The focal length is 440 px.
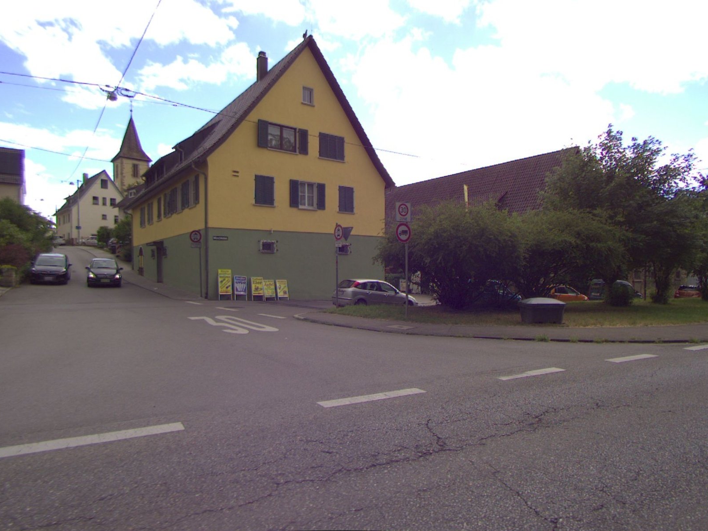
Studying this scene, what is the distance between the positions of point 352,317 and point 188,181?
14.3m

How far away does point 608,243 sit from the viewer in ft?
52.0

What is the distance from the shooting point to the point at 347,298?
18.6 metres

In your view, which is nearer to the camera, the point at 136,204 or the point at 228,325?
the point at 228,325

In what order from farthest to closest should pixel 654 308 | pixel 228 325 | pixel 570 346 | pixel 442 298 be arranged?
pixel 654 308 → pixel 442 298 → pixel 228 325 → pixel 570 346

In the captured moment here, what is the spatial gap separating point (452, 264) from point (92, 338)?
37.4 ft

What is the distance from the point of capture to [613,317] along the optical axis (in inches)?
536

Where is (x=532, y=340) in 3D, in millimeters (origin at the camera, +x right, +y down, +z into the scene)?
(4054, 1624, 10005)

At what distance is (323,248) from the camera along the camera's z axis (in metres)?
24.6

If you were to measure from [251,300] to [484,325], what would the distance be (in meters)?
12.2

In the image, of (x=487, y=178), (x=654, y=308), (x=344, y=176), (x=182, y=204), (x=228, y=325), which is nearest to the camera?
(x=228, y=325)

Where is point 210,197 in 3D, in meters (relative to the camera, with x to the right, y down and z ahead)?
(-6.88, -3.15, 20.69)

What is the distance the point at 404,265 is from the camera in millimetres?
18482

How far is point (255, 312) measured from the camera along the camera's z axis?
48.0 feet

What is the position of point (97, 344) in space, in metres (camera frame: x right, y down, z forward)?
(-4.95, 1.46, 8.24)

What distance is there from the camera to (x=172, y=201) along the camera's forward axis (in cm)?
2507

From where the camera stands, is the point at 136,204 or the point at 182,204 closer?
the point at 182,204

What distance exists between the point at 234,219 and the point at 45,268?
12.2 meters

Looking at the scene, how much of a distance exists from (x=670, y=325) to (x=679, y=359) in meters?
5.42

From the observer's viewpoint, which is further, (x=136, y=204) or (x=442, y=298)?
(x=136, y=204)

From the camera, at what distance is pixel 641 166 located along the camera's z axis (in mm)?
19214

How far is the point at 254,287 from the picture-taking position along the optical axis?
21.8 meters

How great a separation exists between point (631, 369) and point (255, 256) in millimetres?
17822
